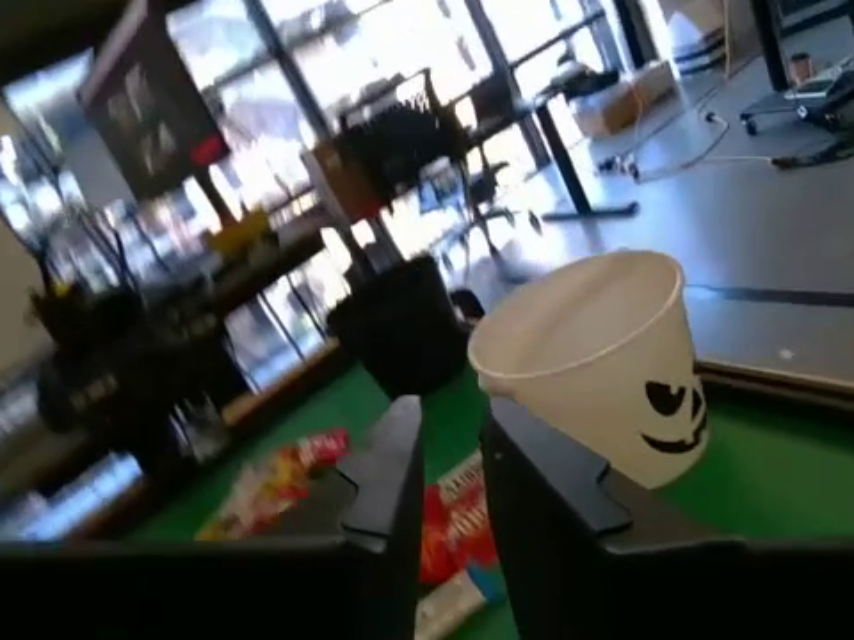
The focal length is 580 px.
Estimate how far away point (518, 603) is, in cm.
8.3
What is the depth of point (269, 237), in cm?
127.7
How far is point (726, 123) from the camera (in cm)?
380.1
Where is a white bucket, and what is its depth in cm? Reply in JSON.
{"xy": [589, 312], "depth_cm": 44.8}
